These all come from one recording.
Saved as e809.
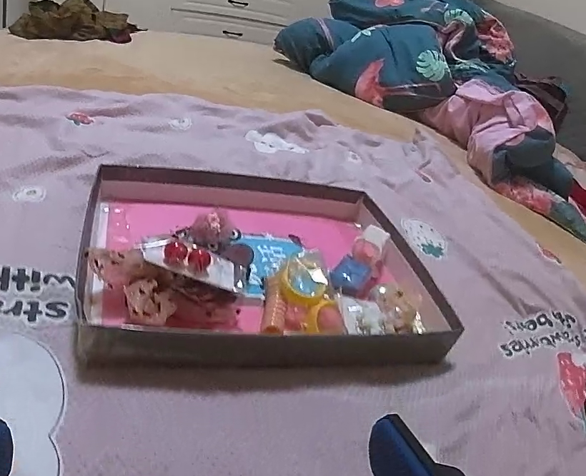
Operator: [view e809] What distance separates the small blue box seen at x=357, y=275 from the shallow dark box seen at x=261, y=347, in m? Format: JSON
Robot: {"estimate_m": 0.139}
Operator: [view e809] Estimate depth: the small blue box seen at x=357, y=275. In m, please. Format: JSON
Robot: {"estimate_m": 0.390}
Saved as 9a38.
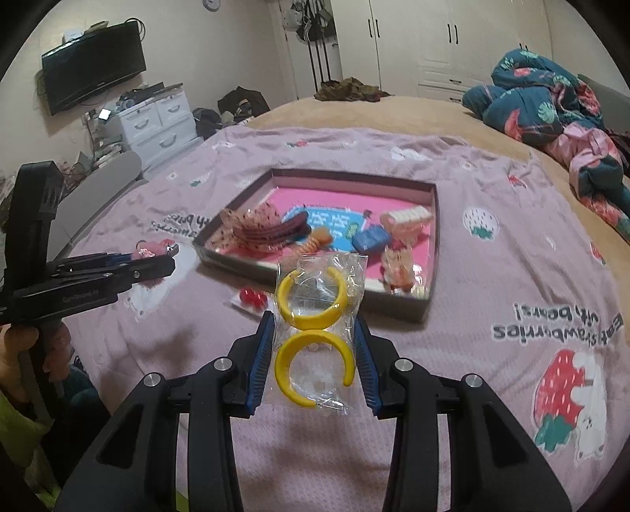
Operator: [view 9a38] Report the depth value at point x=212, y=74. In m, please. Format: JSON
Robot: {"estimate_m": 1.697}
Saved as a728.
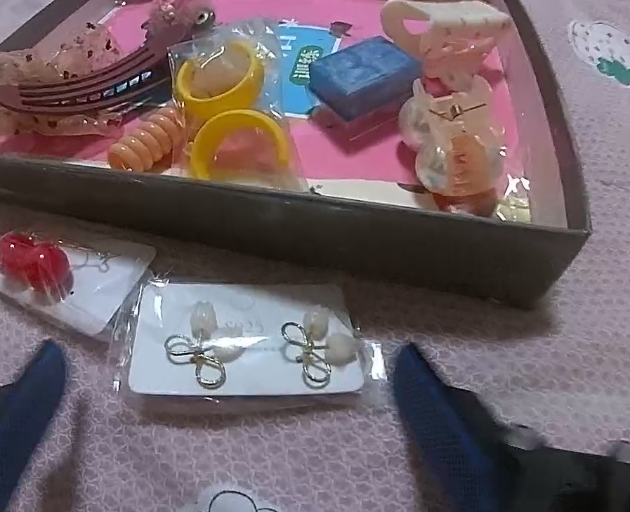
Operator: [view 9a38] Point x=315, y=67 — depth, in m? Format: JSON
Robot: {"estimate_m": 2.504}
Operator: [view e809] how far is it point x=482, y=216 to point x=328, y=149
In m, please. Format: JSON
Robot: {"estimate_m": 0.279}
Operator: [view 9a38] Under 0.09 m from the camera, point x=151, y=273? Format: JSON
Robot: {"estimate": false}
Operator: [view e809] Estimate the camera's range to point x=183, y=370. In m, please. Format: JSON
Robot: {"estimate_m": 0.274}
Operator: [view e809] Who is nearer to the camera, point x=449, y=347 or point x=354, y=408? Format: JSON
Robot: {"estimate": "point x=354, y=408"}
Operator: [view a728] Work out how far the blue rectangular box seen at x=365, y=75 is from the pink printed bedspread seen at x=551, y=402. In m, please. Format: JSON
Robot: {"estimate_m": 0.136}
